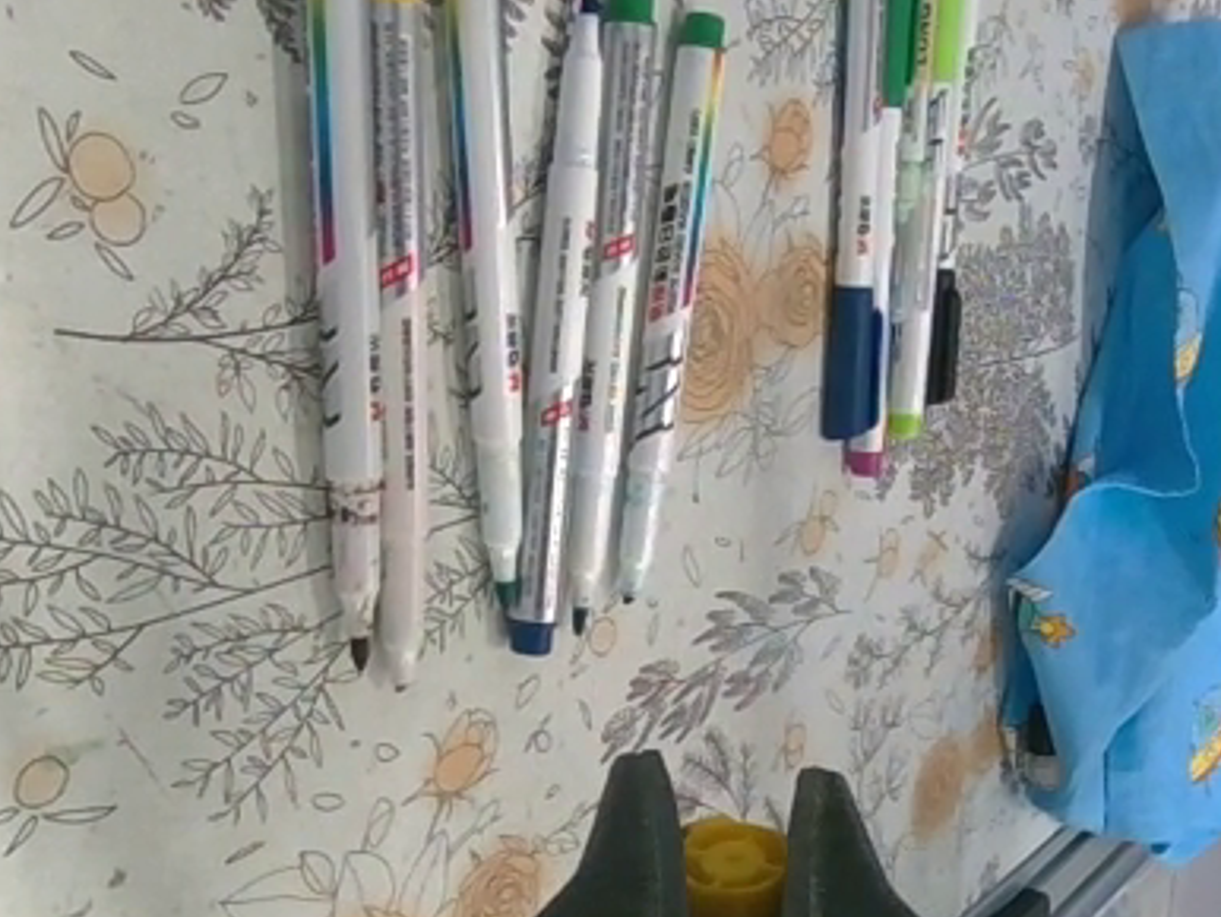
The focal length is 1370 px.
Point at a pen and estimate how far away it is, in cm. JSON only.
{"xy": [700, 33], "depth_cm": 29.2}
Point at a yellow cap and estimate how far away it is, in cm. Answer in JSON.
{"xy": [738, 855], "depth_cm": 11.7}
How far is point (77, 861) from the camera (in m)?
0.217
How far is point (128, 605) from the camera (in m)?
0.216
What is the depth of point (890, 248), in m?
0.369
